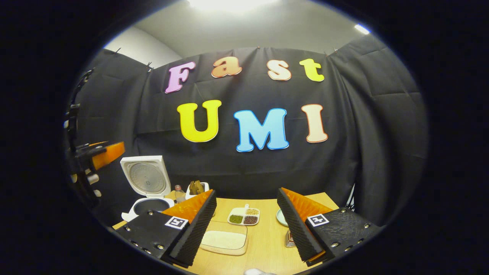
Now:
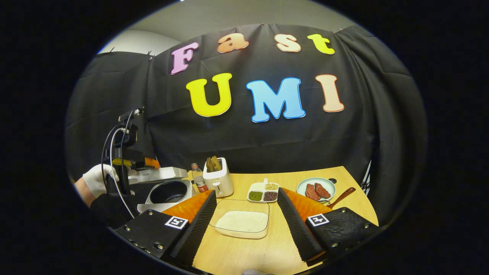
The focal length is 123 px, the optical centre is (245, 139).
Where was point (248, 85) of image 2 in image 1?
[236, 115]
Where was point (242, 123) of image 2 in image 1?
[227, 152]
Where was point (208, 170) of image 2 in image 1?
[191, 193]
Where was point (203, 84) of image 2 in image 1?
[193, 109]
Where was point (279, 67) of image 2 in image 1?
[268, 96]
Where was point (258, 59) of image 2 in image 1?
[248, 87]
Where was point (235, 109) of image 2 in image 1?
[222, 137]
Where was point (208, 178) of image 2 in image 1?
hidden
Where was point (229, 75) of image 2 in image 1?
[219, 103]
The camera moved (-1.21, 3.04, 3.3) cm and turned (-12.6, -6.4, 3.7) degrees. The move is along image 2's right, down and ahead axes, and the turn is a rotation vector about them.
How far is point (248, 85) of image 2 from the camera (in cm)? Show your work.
In image 1: (236, 115)
Lens distortion: too large to triangulate
Depth ~ 71.2 cm
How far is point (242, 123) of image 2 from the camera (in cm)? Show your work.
In image 1: (227, 152)
Lens distortion: small
With the camera's turn undone = (227, 152) rotated by (12.6, 6.4, -3.7) degrees = (241, 126)
Parallax in y = 126 - 123 = 3 px, too small to triangulate
Depth ~ 78.7 cm
